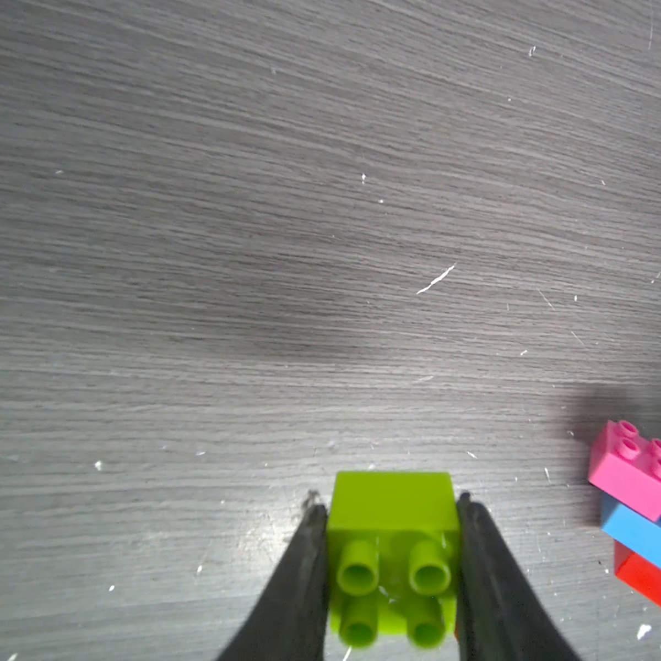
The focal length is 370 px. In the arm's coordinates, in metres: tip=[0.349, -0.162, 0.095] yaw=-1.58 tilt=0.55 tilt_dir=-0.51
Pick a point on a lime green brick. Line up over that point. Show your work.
Lime green brick: pixel (395, 519)
Going straight down, the gripper lands at: (386, 529)
Gap right in the image ≈ -0.001 m
Gap up in the image ≈ 0.008 m
Image right, in the arm's axes = (cos(yaw), sin(yaw)) = (cos(-1.58), sin(-1.58)) = (-0.009, -1.000)
Image up, in the arm's axes = (-sin(yaw), cos(yaw)) = (1.000, -0.009)
Move = gap right · image right + gap up · image up = -0.001 · (-0.009, -1.000) + 0.008 · (1.000, -0.009) = (0.008, 0.001) m
Goal = tip + move = (0.349, -0.162) + (0.008, 0.001) = (0.357, -0.161) m
Length of the move = √(0.008² + 0.001²) = 0.008 m
Lined up to begin with (within 0.02 m)? 0.008 < 0.02, so yes
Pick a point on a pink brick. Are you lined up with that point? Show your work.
Pink brick: pixel (630, 469)
Going straight down, the gripper lands at: (386, 529)
Gap right in the image ≈ 0.132 m
Gap up in the image ≈ -0.015 m, after correcting for the viewing angle (in raw pixels, the point is above the landing spot)
Image right, in the arm's axes = (cos(yaw), sin(yaw)) = (cos(-1.58), sin(-1.58)) = (-0.009, -1.000)
Image up, in the arm's axes = (-sin(yaw), cos(yaw)) = (1.000, -0.009)
Move = gap right · image right + gap up · image up = 0.132 · (-0.009, -1.000) + (-0.015) · (1.000, -0.009) = (-0.016, -0.132) m
Goal = tip + move = (0.349, -0.162) + (-0.016, -0.132) = (0.333, -0.294) m
Length of the move = √((-0.016)² + (-0.132)²) = 0.133 m
Lined up (within 0.02 m)? 0.133 ≥ 0.02, so no
